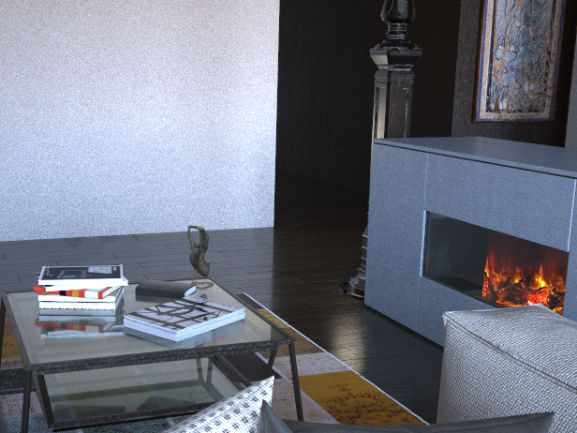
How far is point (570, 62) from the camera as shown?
7105mm

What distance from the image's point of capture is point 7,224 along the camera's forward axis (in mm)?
5491

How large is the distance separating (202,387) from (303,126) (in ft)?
22.9

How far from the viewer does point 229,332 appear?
242cm

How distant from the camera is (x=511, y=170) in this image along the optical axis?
10.3ft

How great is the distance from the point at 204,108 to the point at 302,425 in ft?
16.6

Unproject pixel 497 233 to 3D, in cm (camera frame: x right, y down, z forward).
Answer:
(80, 7, 326)

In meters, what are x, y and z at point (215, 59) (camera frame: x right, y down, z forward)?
(-0.51, -1.10, 5.88)

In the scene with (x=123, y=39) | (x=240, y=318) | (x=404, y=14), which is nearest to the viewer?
(x=240, y=318)

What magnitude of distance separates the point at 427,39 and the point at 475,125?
0.82 m

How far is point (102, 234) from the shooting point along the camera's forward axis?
576 centimetres

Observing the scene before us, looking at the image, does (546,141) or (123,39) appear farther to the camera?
(546,141)

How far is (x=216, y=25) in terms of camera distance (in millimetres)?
5846

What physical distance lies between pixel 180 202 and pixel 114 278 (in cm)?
337

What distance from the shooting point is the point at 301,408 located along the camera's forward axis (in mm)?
2397

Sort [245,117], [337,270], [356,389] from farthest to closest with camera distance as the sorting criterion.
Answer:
[245,117], [337,270], [356,389]

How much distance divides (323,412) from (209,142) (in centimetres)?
341

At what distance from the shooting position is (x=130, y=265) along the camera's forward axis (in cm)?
492

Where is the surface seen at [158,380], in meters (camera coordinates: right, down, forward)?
(-0.41, 0.52, 2.59)

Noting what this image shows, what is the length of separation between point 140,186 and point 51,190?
2.04ft

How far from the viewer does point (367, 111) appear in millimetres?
7991

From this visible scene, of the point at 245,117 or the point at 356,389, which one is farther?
the point at 245,117

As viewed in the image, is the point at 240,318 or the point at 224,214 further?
the point at 224,214
